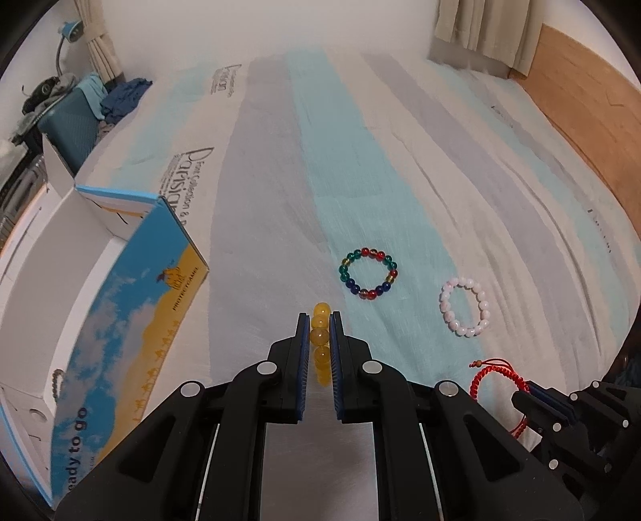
What's the distance to point (166, 217) from the camera position? Use metres. Answer in a sentence.
Answer:
Point (166, 217) has a depth from the camera of 0.182 m.
what is distance of point (163, 105) to the camera
Use metres. Answer in a sentence.
Answer:
Measured from the camera, point (163, 105) is 0.591 m away.
Using depth, how far is point (164, 177) from point (343, 126)? Use metres. Answer in a sentence.
Answer:
The estimated distance from point (343, 126) to point (164, 177) is 0.382 m.
Please tell me the depth of point (518, 318) as seen from the camera. Use metres. Answer in a sentence.
Answer:
The z-distance from the camera to point (518, 318) is 0.238 m.
